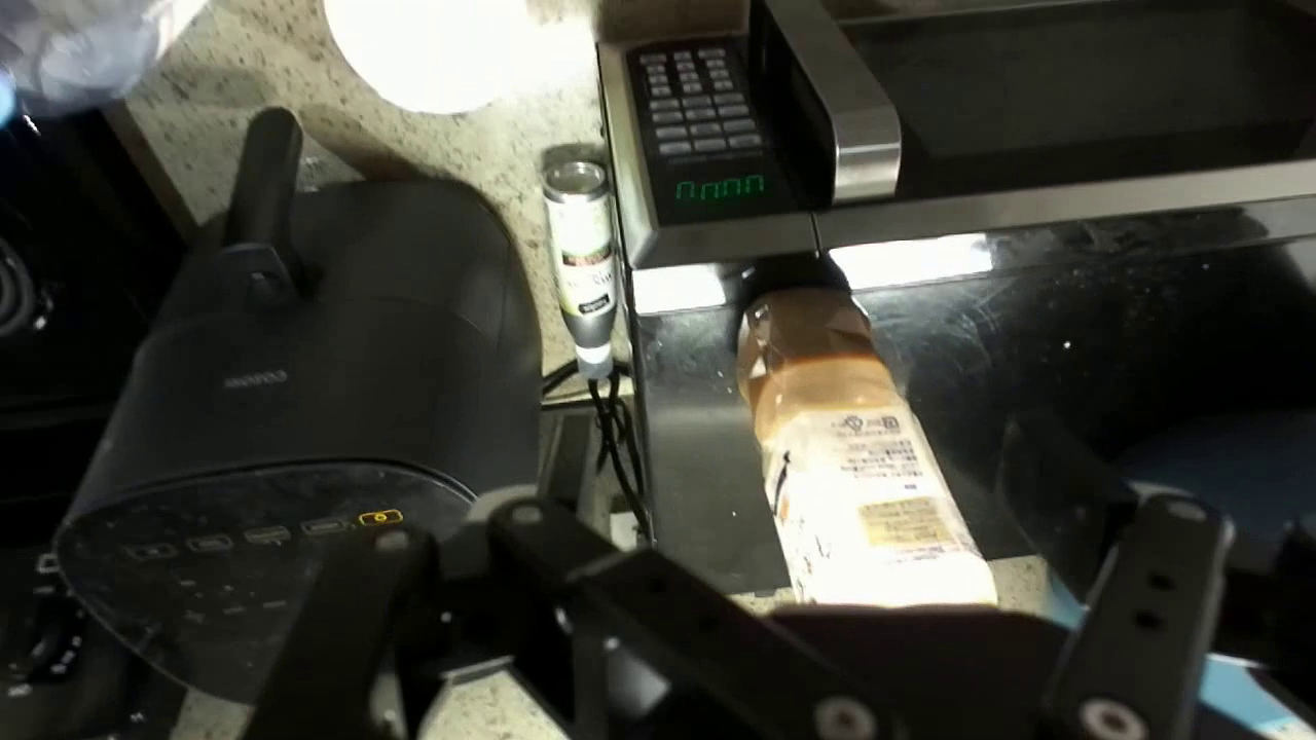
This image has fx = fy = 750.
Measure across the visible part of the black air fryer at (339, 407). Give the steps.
Actual size ~ 40.8 cm
Endpoints: (200, 688), (452, 182)
Size in pixels = sqrt((452 - 200)**2 + (688 - 182)**2) = 565 px
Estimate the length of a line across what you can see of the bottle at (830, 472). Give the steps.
Actual size ~ 6.6 cm
Endpoints: (768, 503), (921, 429)
Size in pixels = sqrt((921 - 768)**2 + (503 - 429)**2) = 170 px
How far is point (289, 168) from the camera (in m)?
0.502
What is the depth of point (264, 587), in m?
0.461
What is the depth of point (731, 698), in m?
0.072
